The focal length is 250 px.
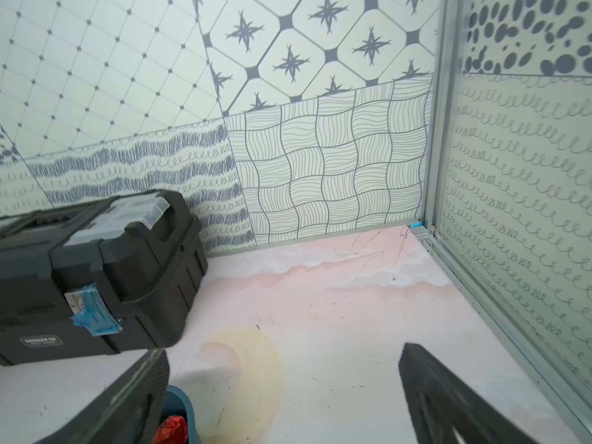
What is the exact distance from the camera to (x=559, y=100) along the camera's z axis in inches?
11.20

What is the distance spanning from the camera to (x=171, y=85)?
421 mm

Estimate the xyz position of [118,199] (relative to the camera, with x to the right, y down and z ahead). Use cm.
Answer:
(-30.9, -3.6, 41.3)

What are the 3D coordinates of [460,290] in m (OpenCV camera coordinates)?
(0.248, 0.097, 0.397)

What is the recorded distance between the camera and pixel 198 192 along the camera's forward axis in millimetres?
517

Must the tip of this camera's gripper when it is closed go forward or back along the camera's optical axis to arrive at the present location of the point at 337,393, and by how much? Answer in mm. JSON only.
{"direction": "forward", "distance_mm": 201}

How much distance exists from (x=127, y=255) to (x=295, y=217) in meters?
0.343

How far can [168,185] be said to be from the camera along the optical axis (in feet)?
1.654

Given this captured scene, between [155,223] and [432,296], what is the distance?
1.402 feet

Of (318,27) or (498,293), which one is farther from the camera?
(498,293)

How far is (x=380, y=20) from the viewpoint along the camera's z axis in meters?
0.407

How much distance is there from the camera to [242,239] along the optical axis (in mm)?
580

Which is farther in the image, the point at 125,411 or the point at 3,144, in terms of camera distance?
the point at 3,144

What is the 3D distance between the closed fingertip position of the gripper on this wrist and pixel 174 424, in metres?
0.224

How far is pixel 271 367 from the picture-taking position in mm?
332

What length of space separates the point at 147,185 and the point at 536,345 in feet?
2.213

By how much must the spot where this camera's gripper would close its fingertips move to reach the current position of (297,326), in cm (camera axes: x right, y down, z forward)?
(0.6, 9.7, 28.2)

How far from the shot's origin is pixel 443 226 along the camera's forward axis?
0.566 metres

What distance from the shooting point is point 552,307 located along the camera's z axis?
1.123 ft

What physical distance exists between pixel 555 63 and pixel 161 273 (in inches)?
20.58

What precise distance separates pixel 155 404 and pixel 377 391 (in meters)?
0.280

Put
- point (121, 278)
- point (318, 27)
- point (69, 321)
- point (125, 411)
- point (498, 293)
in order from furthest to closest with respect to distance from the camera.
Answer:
point (498, 293) > point (318, 27) > point (69, 321) > point (121, 278) > point (125, 411)

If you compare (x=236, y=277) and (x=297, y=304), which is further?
(x=236, y=277)

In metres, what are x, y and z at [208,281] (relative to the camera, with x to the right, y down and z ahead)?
(-0.177, 0.109, 0.489)

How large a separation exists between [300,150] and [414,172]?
24.6 centimetres

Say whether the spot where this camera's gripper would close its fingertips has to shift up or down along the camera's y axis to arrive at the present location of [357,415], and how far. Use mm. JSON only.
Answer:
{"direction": "down", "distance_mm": 146}

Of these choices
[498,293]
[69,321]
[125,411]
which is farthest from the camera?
[498,293]
